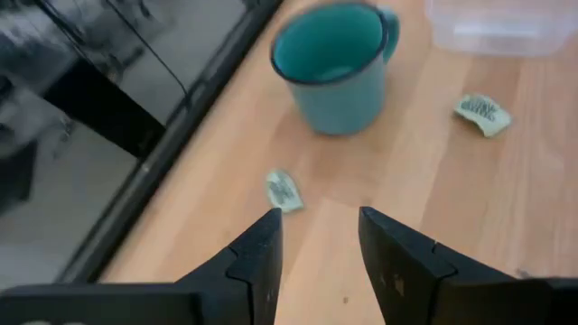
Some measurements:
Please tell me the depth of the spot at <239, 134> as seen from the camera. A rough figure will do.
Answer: 15 inches
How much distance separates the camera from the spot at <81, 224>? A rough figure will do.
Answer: 60 inches
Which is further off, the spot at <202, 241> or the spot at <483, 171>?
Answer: the spot at <202, 241>
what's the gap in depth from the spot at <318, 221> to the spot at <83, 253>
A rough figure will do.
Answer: 45 inches
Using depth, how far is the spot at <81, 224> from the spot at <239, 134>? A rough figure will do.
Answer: 63 inches
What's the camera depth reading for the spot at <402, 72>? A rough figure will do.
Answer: 14 inches
